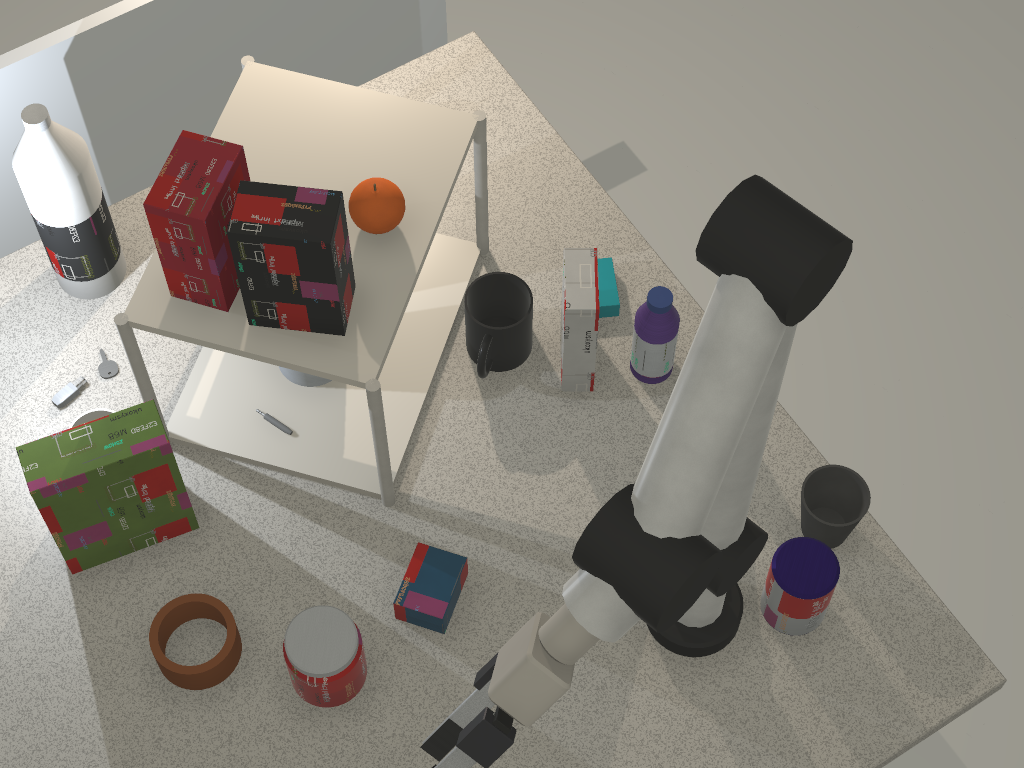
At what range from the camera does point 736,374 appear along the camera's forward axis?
1.375m

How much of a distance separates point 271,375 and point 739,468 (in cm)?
72.4

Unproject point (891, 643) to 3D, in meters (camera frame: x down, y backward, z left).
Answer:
(0.291, -1.987, -0.426)

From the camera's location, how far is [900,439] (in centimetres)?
281.1

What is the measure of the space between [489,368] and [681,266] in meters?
0.915

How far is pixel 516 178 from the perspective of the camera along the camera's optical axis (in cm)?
231.6

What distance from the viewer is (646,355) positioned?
2.104m

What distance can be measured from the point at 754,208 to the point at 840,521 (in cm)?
78.5

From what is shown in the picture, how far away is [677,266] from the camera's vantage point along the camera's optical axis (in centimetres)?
297.9

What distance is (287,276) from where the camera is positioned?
1789 millimetres

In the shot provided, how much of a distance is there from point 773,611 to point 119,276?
0.912 m

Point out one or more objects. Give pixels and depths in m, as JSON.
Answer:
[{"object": "key", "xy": [107, 367], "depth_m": 2.166}, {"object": "box", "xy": [292, 257], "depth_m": 1.758}]

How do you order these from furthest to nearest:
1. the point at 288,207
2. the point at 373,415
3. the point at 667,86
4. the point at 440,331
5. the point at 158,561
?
1. the point at 667,86
2. the point at 440,331
3. the point at 158,561
4. the point at 373,415
5. the point at 288,207

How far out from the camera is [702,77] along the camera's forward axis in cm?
318.7

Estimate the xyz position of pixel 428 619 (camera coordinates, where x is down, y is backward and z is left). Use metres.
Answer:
(0.262, -1.970, 0.093)

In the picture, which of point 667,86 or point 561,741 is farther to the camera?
point 667,86

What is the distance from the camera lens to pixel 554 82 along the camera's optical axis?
318.2cm

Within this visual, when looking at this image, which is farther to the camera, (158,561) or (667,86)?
(667,86)
